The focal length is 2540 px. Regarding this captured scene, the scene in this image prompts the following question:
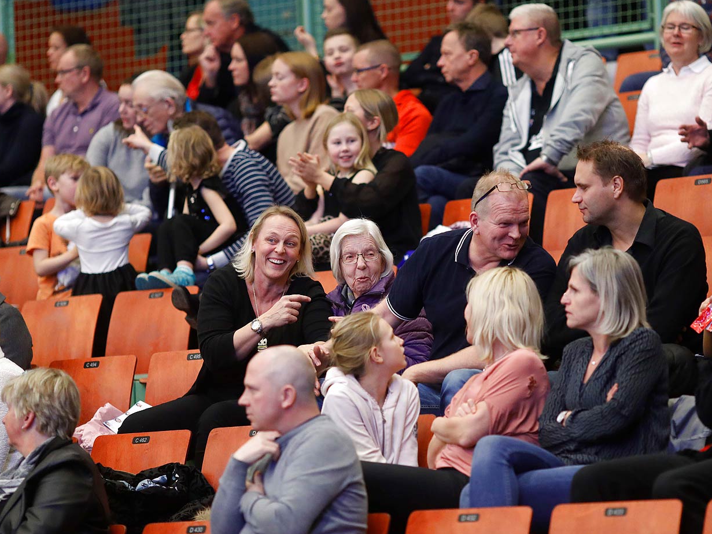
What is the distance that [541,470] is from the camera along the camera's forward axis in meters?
6.60

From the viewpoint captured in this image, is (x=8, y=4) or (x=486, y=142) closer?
(x=486, y=142)

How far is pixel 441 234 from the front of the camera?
352 inches

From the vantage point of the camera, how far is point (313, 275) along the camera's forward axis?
916cm

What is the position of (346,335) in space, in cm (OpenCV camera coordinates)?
(-3, 19, 712)

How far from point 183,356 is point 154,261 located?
269 cm

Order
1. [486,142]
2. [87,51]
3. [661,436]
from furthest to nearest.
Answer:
[87,51]
[486,142]
[661,436]

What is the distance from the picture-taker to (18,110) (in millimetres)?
14971

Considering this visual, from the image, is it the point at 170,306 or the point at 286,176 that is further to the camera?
the point at 286,176

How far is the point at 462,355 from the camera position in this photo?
26.0ft

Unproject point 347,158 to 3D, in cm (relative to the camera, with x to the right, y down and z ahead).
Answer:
(-3, -46, 1084)

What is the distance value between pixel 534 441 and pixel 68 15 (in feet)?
34.5

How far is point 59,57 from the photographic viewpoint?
15.9 metres

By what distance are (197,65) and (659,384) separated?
9433mm

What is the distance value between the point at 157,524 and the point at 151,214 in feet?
17.3

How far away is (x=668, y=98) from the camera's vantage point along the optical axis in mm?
11058

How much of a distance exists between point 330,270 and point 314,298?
2.09m

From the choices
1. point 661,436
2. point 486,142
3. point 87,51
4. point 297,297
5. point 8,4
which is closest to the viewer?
point 661,436

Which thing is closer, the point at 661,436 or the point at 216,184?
the point at 661,436

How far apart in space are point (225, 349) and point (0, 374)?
0.78m

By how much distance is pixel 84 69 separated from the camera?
48.0 ft

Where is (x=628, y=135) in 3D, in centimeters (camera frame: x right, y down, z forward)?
(123, -60, 1149)

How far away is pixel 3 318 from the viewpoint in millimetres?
9567
